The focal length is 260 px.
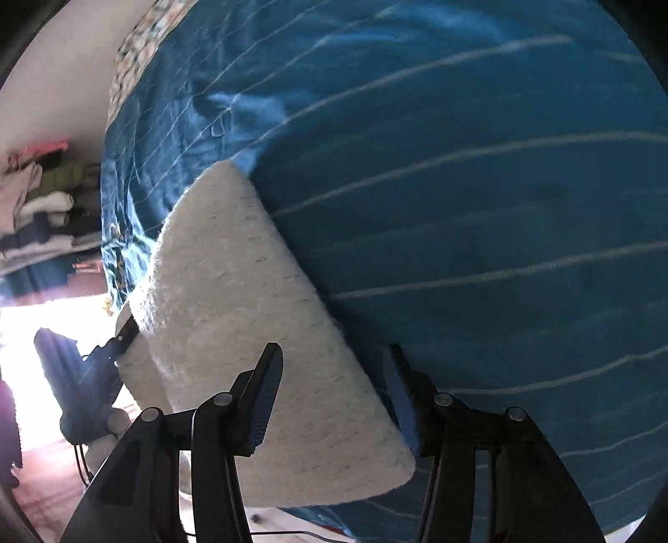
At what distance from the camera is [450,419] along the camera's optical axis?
6.9 cm

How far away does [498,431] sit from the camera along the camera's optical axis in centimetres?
6.0

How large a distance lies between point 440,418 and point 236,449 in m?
0.067

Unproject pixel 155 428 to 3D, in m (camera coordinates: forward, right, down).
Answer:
(0.062, -0.062, 0.050)

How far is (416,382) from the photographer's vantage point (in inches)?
3.59

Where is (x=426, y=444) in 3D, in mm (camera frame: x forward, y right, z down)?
(65, 28, 50)

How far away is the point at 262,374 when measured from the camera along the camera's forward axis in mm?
102

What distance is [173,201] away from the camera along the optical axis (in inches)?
11.13

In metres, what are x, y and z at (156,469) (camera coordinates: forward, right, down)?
(0.047, -0.053, 0.056)

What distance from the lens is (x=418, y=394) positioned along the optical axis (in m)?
0.085

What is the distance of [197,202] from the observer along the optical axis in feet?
0.590

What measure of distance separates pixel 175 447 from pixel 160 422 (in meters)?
0.011

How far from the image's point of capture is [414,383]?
0.091 metres

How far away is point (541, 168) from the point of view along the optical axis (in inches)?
3.08
